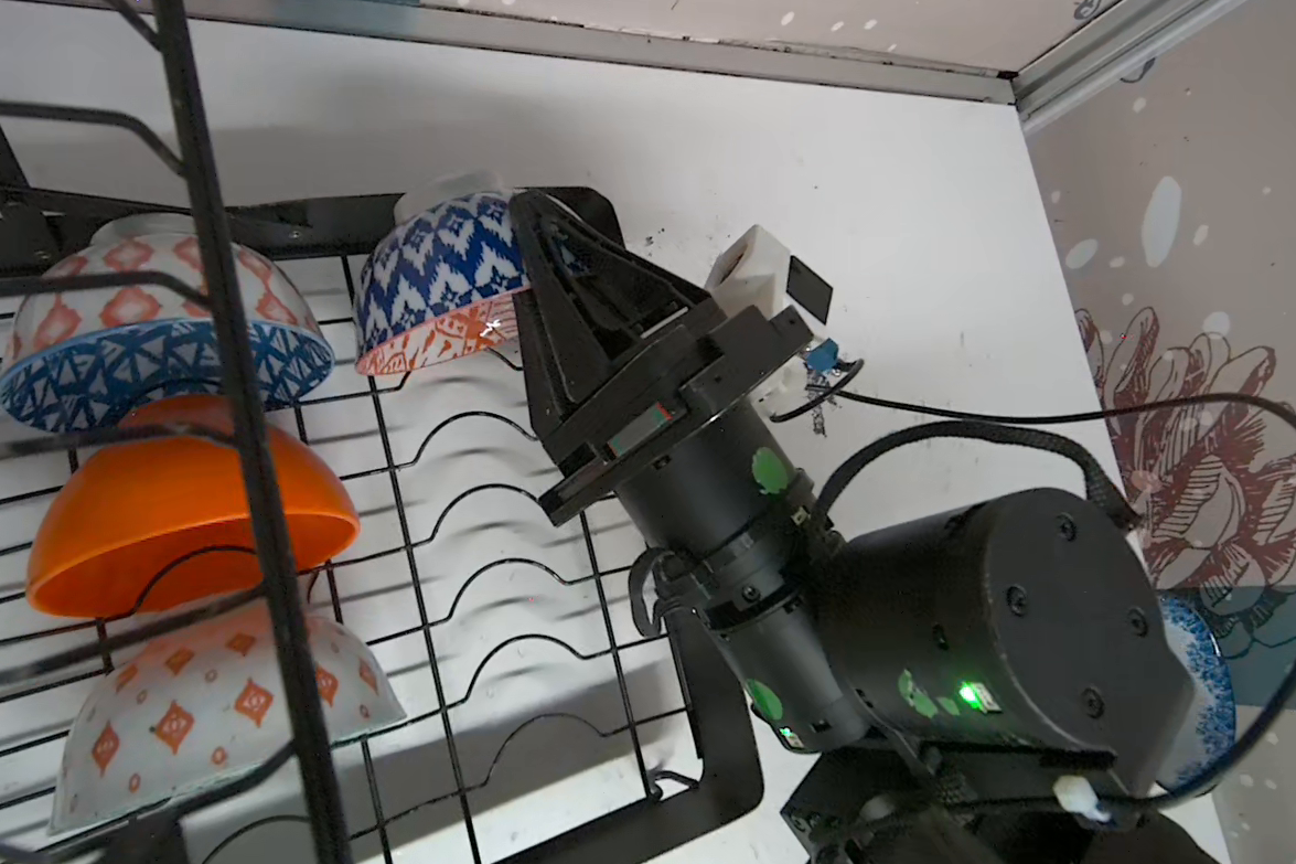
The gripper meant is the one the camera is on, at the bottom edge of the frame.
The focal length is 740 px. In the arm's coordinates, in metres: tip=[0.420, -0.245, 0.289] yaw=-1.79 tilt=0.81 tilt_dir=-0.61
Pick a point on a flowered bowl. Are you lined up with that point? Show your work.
Flowered bowl: at (105, 350)
Going straight down, the gripper lands at: (340, 730)
Gap right in the image ≈ -0.081 m
Gap up in the image ≈ 0.112 m
Image right, in the arm's axes = (cos(yaw), sin(yaw)) = (cos(-1.79), sin(-1.79)) = (-0.217, -0.976)
Image up, in the arm's axes = (-sin(yaw), cos(yaw)) = (0.976, -0.217)
Move = gap right * image right + gap up * image up = -0.081 * (-0.217, -0.976) + 0.112 * (0.976, -0.217) = (0.127, 0.055) m
Goal = tip + move = (0.420, -0.245) + (0.127, 0.055) = (0.547, -0.190) m
Distance to move = sqrt(0.127^2 + 0.055^2) = 0.138 m
Lined up (within 0.02 m)? 0.138 >= 0.02, so no
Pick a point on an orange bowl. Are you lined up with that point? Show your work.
Orange bowl: at (149, 507)
Going straight down, the gripper lands at: (340, 730)
Gap right in the image ≈ -0.062 m
Gap up in the image ≈ 0.064 m
Image right, in the arm's axes = (cos(yaw), sin(yaw)) = (cos(-1.79), sin(-1.79)) = (-0.217, -0.976)
Image up, in the arm's axes = (-sin(yaw), cos(yaw)) = (0.976, -0.217)
Move = gap right * image right + gap up * image up = -0.062 * (-0.217, -0.976) + 0.064 * (0.976, -0.217) = (0.076, 0.047) m
Goal = tip + move = (0.420, -0.245) + (0.076, 0.047) = (0.496, -0.198) m
Distance to move = sqrt(0.076^2 + 0.047^2) = 0.089 m
Lined up (within 0.02 m)? 0.089 >= 0.02, so no
